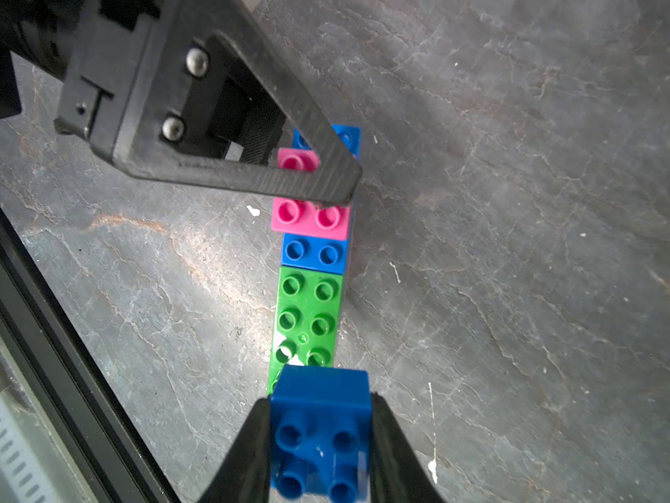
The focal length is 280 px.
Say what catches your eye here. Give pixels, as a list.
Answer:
- blue toy block (310, 243)

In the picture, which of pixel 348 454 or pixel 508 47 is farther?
pixel 508 47

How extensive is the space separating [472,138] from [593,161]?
77mm

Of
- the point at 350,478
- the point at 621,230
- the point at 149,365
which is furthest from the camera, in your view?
the point at 149,365

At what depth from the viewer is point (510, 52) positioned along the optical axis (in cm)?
19.9

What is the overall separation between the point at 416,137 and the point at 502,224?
82 mm

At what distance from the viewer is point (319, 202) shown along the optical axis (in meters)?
0.105

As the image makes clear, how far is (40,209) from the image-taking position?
23.6 centimetres

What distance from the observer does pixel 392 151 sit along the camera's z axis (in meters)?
0.207

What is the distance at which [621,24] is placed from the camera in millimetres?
192

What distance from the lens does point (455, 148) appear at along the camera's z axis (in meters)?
0.203

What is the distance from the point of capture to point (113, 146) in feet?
0.291

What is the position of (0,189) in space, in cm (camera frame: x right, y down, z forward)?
(-30.6, -5.3, 24.0)

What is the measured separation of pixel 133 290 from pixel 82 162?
114 millimetres

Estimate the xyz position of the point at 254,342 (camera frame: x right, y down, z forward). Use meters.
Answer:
(-0.064, 0.066, 0.219)

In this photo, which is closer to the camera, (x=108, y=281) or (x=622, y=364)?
(x=622, y=364)

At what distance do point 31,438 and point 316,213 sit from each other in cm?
33.5

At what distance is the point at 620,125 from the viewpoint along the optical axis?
0.193 metres
